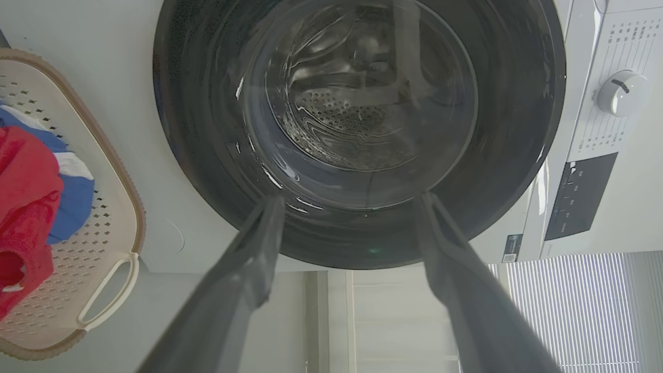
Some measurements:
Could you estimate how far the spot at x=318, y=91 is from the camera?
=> 47.6 centimetres
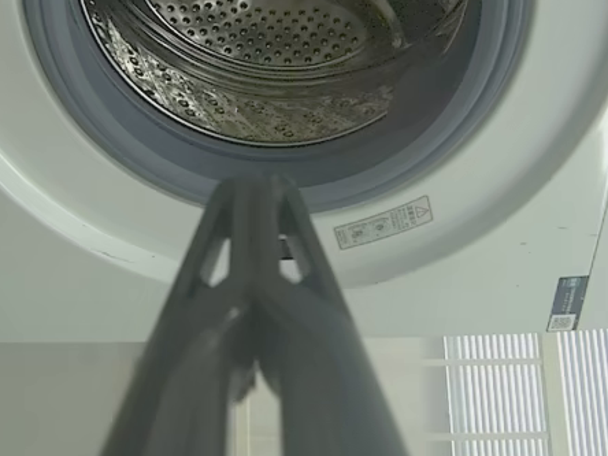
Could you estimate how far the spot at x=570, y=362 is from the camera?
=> 215.3 centimetres
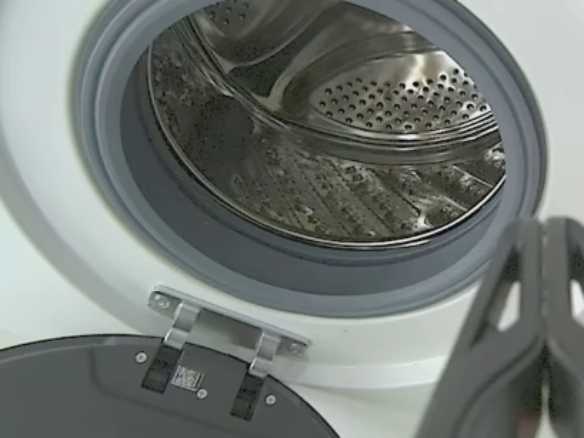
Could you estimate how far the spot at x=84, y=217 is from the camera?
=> 64.1 centimetres
